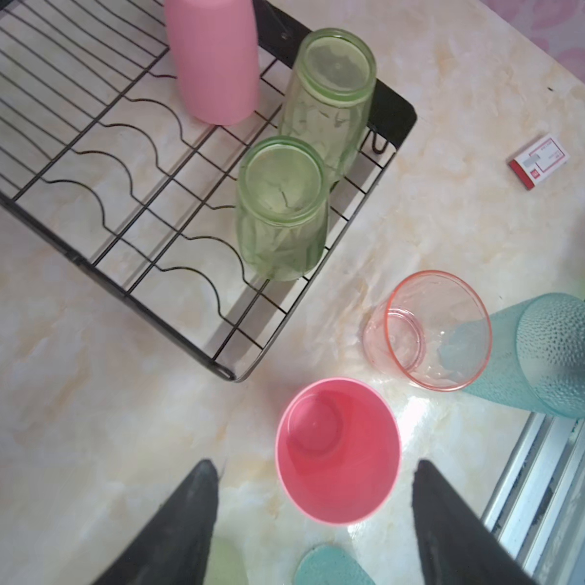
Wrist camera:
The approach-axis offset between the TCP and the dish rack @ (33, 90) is 31.7 centimetres.
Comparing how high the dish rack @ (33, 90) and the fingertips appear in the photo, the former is higher.
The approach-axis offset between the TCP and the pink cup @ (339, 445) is 14.4 centimetres.
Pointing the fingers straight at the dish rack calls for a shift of 27.2 centimetres left and 11.1 centimetres up.
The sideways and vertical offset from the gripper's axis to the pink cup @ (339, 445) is 2.7 centimetres right and 15.9 centimetres down.
